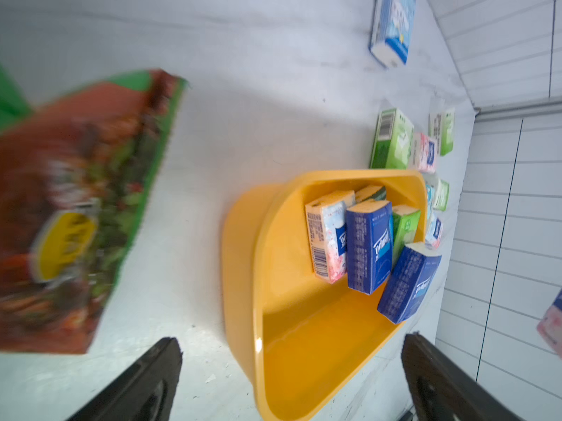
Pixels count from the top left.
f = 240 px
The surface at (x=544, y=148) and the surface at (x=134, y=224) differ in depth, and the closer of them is the surface at (x=134, y=224).
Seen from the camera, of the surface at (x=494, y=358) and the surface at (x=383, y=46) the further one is the surface at (x=494, y=358).
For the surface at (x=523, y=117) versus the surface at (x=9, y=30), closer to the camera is the surface at (x=9, y=30).
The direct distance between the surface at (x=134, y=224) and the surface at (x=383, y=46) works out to eleven inches.
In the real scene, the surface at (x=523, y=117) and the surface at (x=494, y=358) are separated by twenty-three inches, point to point.
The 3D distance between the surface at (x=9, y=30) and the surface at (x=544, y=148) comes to thirty-five inches.
